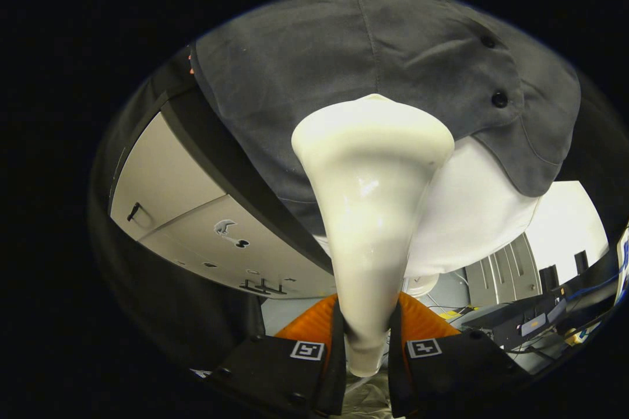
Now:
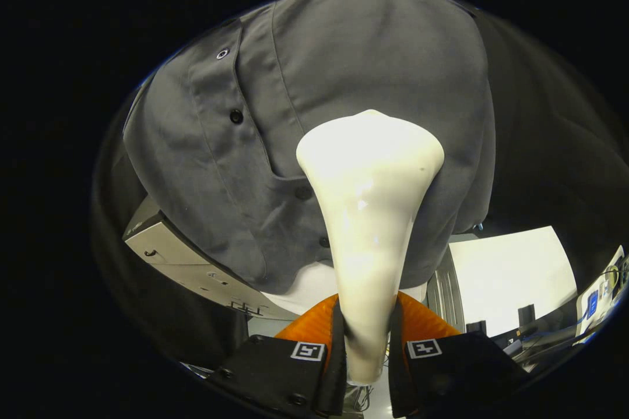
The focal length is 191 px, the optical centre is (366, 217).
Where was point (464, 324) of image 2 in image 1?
[536, 271]
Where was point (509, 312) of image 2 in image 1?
[569, 257]
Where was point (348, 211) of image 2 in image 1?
moved
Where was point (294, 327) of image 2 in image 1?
on the gripper
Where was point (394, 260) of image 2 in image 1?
moved
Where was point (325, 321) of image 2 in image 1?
on the gripper
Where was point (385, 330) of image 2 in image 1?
on the gripper
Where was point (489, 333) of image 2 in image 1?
[557, 281]
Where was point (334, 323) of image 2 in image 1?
on the gripper
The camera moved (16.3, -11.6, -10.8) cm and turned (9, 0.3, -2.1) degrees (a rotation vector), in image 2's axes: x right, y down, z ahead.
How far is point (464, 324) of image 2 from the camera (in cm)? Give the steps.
In image 1: (536, 271)
Lens distortion: too large to triangulate
Estimated depth: about 39.3 cm
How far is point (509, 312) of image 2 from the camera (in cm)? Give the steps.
In image 1: (569, 257)
Lens distortion: too large to triangulate
Estimated depth: about 37.3 cm
